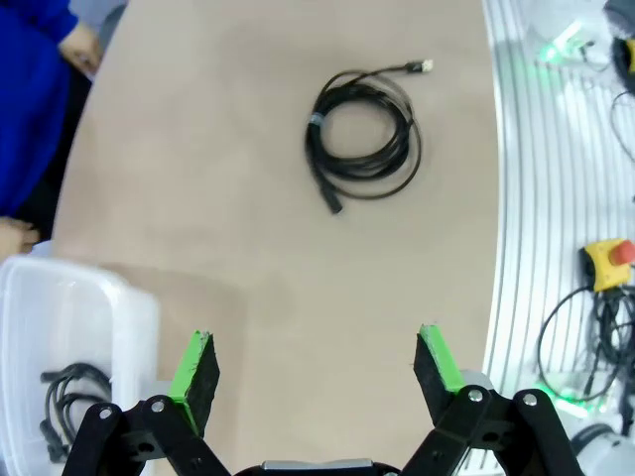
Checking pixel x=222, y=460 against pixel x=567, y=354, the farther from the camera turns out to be pixel x=567, y=354.
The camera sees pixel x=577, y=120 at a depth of 54.0 cm.
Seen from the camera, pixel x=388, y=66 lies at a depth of 42.2 cm.
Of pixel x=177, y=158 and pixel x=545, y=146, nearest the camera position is pixel x=177, y=158.
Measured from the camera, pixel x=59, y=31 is 46.8 cm away.
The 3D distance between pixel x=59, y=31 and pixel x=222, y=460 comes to 77.9 cm.
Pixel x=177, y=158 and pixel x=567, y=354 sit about 68.9 cm from each other.
